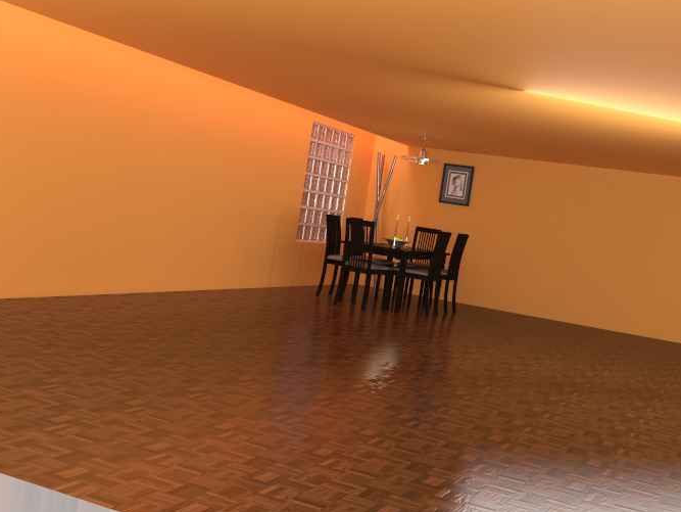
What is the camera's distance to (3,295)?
19.1 feet

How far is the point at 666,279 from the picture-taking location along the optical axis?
9.40 m

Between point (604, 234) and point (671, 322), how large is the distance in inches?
45.0

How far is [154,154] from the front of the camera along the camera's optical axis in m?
6.99

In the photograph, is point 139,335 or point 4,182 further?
point 4,182

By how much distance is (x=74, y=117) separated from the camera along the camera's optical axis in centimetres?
613

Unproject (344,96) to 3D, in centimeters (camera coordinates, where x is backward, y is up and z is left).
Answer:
(-681, 120, -3)

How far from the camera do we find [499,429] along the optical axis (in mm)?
4068

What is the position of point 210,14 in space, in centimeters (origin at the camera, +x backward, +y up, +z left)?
(-438, 117, 63)

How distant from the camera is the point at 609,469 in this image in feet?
11.9

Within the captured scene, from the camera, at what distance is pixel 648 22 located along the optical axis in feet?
10.7

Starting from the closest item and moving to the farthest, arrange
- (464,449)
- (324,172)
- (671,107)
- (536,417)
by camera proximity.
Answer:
(464,449) < (536,417) < (671,107) < (324,172)

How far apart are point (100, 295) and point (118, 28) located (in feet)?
7.12

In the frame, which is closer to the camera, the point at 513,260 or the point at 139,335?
the point at 139,335

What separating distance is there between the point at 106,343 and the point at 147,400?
46.3 inches

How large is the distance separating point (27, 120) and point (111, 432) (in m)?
3.20

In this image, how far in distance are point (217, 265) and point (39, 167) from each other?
2.40m

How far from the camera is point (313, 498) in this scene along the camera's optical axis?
2769mm

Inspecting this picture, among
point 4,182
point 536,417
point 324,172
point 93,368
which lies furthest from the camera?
point 324,172

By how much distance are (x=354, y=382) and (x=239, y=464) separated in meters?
1.73

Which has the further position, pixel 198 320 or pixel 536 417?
pixel 198 320

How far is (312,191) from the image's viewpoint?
9557 millimetres

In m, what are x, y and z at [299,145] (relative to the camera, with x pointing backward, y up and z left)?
(-9.09, 1.11, 0.41)
